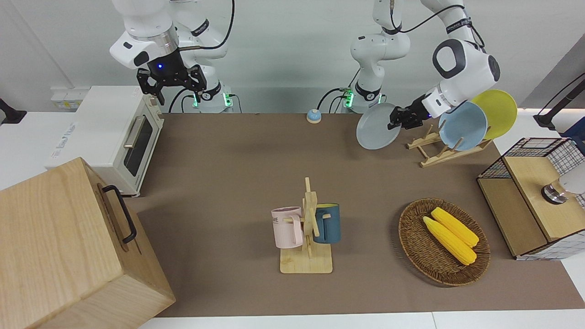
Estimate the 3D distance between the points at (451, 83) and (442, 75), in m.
0.035
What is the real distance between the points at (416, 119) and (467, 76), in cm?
20.6
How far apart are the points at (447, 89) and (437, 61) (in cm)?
8.7
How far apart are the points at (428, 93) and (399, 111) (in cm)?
10.6
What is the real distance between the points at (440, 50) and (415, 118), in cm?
21.8
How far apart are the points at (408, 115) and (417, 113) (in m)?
0.040
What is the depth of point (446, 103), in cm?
81.6
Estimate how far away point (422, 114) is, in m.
0.879
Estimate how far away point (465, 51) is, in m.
0.760
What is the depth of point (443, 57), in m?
0.790
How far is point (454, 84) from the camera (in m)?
0.784
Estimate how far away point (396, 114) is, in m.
0.918
